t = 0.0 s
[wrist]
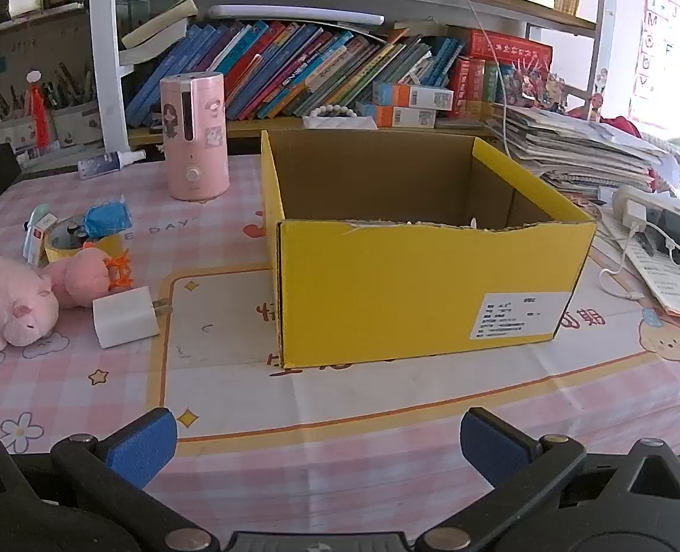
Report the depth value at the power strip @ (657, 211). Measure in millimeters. About 543 mm.
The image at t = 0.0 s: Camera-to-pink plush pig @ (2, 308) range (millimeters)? I'd estimate 269 mm.
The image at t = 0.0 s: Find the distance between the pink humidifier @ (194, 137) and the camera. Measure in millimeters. Looks like 503 mm.
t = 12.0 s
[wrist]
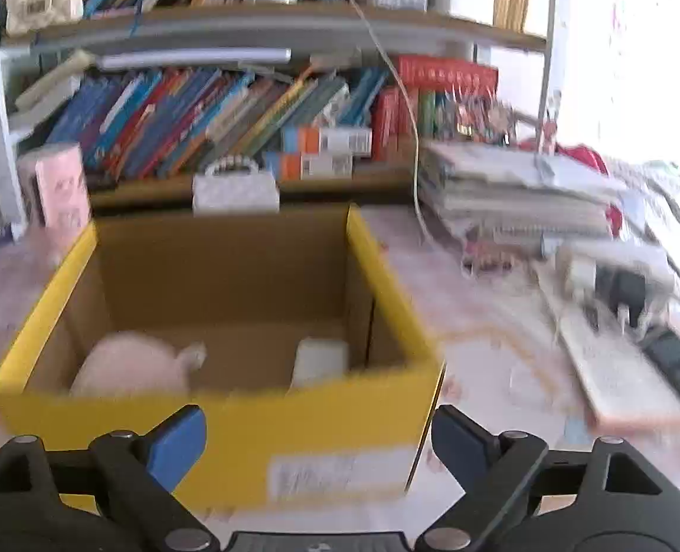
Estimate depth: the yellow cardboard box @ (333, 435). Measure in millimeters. Around 220 mm.
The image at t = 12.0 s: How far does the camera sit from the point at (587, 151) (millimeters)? Close to 746 mm.
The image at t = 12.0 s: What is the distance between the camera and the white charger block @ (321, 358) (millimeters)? Maybe 347 mm.
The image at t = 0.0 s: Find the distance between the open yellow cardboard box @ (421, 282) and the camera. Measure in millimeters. Its depth is about 293 mm.
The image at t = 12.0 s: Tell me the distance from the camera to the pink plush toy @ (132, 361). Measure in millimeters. The pink plush toy @ (132, 361) sits about 274 mm away.
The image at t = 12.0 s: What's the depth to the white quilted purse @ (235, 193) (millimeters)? About 610 mm.
